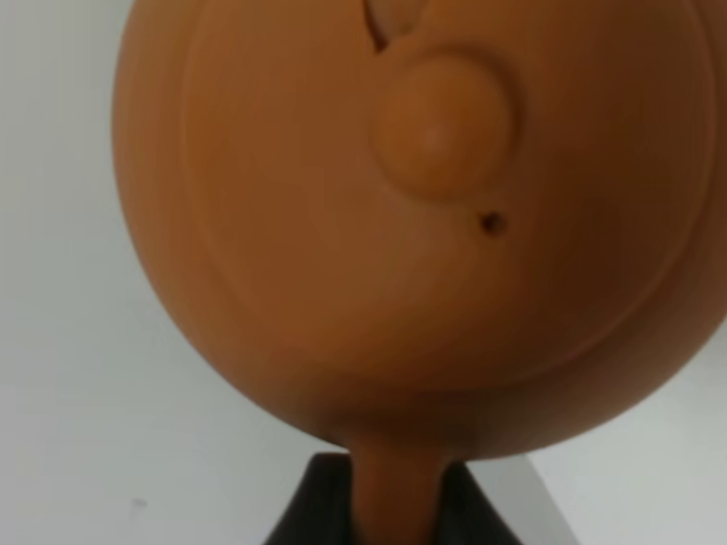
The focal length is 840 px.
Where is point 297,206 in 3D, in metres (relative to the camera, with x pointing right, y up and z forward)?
(-0.007, 0.007, 0.094)

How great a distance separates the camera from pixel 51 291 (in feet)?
1.005

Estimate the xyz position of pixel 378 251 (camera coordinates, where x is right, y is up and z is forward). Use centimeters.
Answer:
(0.2, 0.2, 9.2)

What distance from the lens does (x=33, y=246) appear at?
30.4 cm

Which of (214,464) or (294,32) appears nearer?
(294,32)

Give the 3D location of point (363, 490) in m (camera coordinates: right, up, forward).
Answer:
(0.000, -0.025, 0.097)

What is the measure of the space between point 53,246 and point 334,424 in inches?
9.12

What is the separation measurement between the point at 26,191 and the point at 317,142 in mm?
238

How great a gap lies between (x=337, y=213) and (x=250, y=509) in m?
0.246

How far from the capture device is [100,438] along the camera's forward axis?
1.033 feet

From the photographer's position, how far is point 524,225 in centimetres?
9.1

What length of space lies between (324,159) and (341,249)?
1.0 centimetres

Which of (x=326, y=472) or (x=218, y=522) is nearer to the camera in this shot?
(x=326, y=472)

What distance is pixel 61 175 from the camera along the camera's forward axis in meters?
0.299

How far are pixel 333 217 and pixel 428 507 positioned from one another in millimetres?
35

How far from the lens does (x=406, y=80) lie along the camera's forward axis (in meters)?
0.089

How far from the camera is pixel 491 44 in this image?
0.289 feet

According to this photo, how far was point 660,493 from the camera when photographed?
0.265 metres

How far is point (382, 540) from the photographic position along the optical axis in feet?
0.315

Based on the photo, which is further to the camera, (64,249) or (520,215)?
(64,249)

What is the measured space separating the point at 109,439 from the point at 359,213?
0.822 ft
